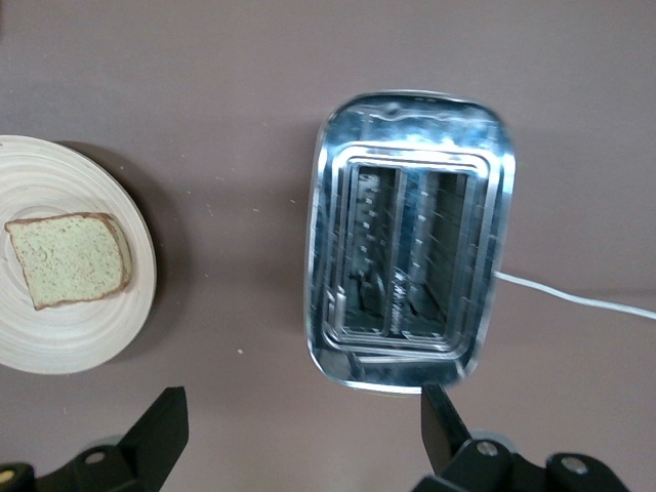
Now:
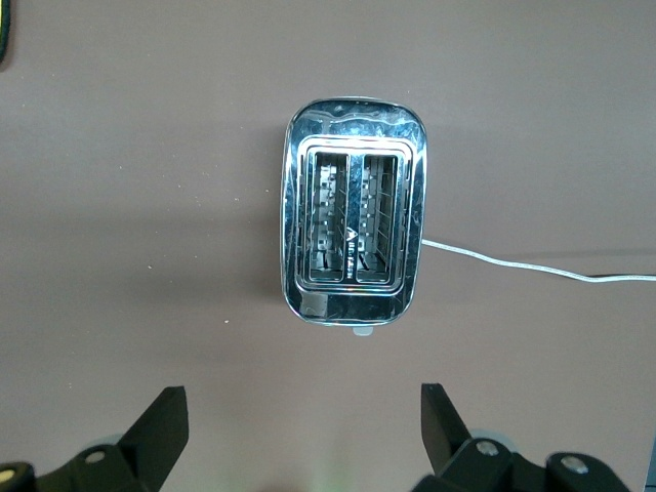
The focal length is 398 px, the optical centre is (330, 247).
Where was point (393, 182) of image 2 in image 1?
[458, 207]
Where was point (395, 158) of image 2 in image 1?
[464, 176]
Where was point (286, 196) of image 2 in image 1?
[316, 221]
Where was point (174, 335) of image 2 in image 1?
[180, 363]
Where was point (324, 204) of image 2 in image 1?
[362, 224]
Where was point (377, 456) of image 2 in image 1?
out of view
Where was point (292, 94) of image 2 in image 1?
[328, 84]
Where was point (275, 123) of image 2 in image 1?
[305, 119]
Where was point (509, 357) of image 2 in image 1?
[579, 412]
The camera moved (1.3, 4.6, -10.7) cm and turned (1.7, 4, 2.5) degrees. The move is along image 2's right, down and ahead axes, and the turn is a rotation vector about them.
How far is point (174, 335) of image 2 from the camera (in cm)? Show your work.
Match in image 1: (180, 363)
Lens distortion: small
With the camera's turn undone = (180, 363) rotated by (-1.7, -4, -2.5) degrees = (151, 387)
Disparity in y = 387 - 335 = 52 px
Pixels from centre = 387 - 247 = 140 px
Depth = (focal length * move down - pixels from centre * move ahead) / disparity = (398 * 4.6 - 140 * (-10.7)) / 52 = (1830.8 - (-1498)) / 52 = 3328.8 / 52 = 64.0 cm
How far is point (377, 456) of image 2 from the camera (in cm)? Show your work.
Match in image 1: out of view, so can't triangulate
Depth by eye ~ 69.6 cm
